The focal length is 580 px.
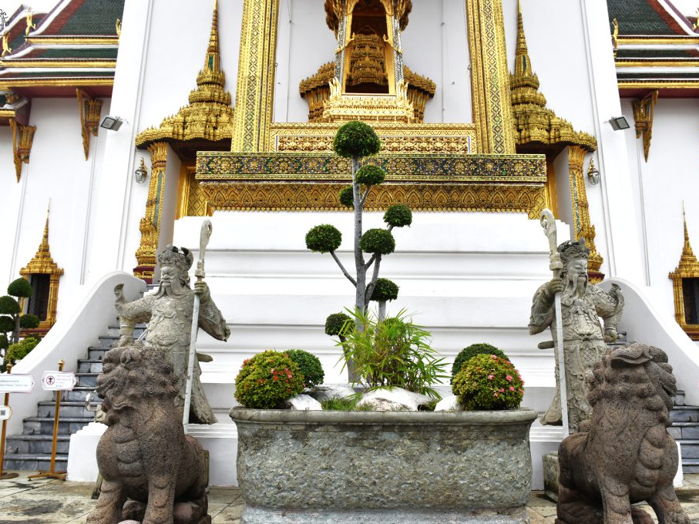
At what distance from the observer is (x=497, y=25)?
7.34 metres

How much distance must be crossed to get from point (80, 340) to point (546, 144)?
6365 mm

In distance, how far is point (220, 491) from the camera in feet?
11.7

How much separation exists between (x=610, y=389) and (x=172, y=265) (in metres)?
2.61

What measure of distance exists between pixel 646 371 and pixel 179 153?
7650 millimetres

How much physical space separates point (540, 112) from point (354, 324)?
19.8 feet

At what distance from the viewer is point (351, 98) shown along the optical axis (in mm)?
7088

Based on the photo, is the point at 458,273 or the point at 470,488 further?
the point at 458,273

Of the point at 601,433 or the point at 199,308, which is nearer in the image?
the point at 601,433

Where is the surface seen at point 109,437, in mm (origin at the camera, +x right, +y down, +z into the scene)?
(-943, 690, 2303)

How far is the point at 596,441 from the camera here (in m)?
2.31

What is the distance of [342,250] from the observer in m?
5.63

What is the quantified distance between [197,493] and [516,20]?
8.46 meters

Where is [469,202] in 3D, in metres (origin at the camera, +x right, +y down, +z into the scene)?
(1.25, -0.62, 5.96)

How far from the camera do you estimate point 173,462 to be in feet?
7.75

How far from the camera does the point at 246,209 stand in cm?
605

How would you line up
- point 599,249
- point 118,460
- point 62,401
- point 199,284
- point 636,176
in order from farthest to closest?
point 636,176, point 599,249, point 62,401, point 199,284, point 118,460

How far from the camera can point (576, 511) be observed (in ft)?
8.32

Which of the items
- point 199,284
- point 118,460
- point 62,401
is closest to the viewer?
point 118,460

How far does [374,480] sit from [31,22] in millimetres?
12718

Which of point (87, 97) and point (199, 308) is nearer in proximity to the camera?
point (199, 308)

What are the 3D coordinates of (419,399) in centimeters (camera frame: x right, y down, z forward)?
(34, 67, 279)

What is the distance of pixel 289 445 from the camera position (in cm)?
242
